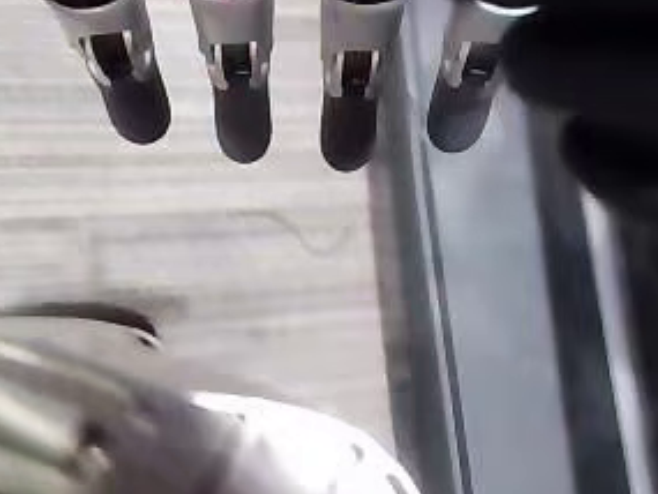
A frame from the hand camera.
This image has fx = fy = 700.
distance to the spot at pixel x=42, y=15 minus distance to the spot at pixel x=259, y=88: 451 mm
3D distance between the spot at pixel x=483, y=169 and the spot at pixel x=386, y=324: 174 mm
sensor-to-spot at pixel x=386, y=324 distance: 657 mm
distance camera to the spot at pixel x=497, y=474: 519 mm
distance from the spot at pixel x=488, y=448 to the spot at pixel x=259, y=88: 430 mm
the spot at pixel x=483, y=169 camera range: 566 mm
the spot at pixel x=488, y=448 depth value: 520 mm
